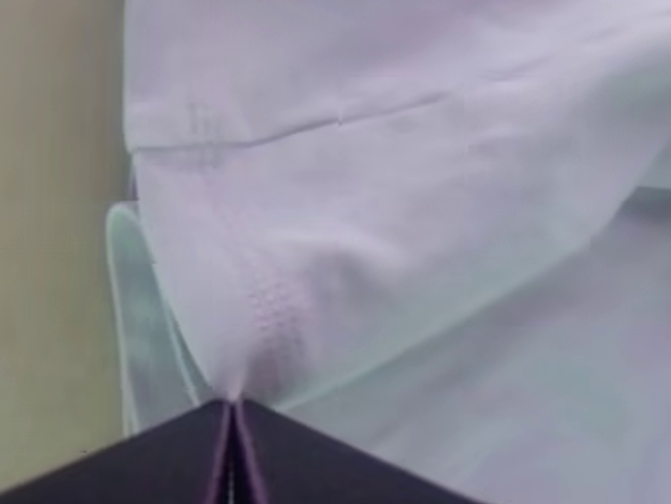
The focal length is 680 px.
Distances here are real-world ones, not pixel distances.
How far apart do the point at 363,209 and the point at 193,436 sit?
0.07 meters

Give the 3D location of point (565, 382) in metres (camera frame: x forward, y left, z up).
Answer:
(0.197, -0.071, -0.040)

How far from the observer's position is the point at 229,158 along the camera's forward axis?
139mm

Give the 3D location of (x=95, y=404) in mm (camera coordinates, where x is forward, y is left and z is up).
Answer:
(136, 51, -33)

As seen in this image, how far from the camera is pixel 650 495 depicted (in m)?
0.23

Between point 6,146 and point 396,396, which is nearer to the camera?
point 6,146

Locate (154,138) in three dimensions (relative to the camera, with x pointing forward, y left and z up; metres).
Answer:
(0.135, 0.037, 0.023)

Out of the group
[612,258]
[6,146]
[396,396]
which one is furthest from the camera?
[612,258]

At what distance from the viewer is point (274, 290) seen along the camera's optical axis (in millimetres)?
133

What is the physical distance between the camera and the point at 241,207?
13.7 centimetres

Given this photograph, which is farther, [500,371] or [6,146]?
[500,371]

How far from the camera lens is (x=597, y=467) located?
0.21 metres

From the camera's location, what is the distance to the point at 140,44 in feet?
0.43

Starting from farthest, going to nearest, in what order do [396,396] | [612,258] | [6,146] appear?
[612,258]
[396,396]
[6,146]

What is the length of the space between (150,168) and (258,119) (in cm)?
2.6

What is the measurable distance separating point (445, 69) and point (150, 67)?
70 millimetres

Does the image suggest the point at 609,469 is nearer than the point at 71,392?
No

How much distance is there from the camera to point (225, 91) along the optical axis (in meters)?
0.14

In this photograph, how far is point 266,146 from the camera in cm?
14.2

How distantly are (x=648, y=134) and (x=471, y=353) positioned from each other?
0.08 metres

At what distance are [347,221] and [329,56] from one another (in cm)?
3.9

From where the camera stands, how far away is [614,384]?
8.22 inches
